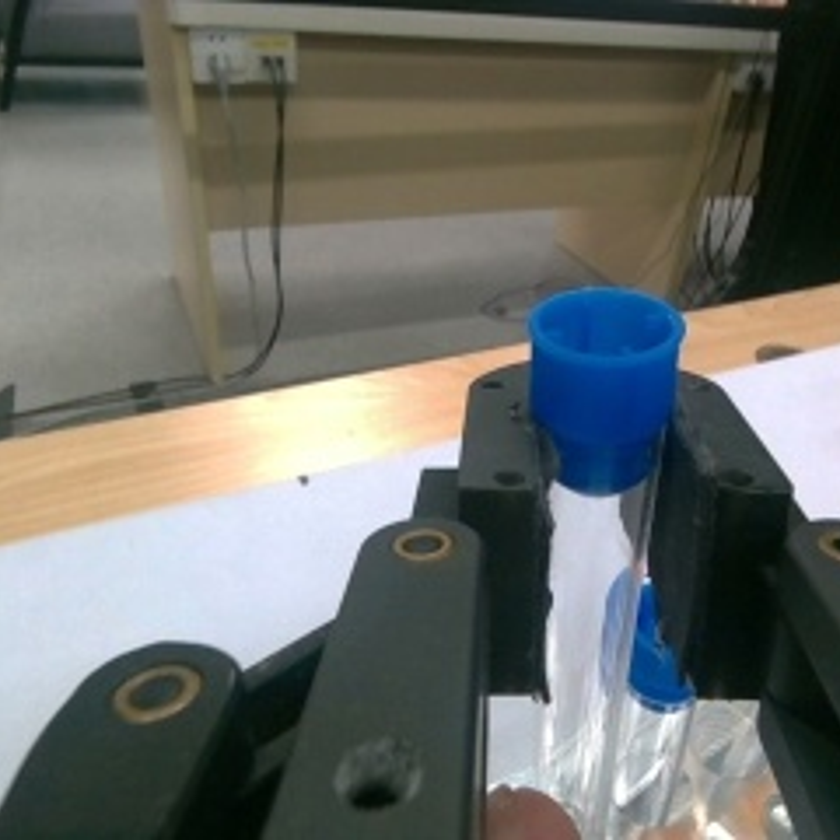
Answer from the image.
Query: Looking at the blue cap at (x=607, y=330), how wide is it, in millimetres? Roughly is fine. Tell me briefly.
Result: In reality, the blue cap at (x=607, y=330) is 18 millimeters wide.
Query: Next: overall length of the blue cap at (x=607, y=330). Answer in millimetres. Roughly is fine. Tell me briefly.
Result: The estimated length of the blue cap at (x=607, y=330) is 28 millimeters.
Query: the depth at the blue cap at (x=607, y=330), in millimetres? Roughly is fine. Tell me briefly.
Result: Seen from the camera, the blue cap at (x=607, y=330) lies at a depth of 106 millimeters.
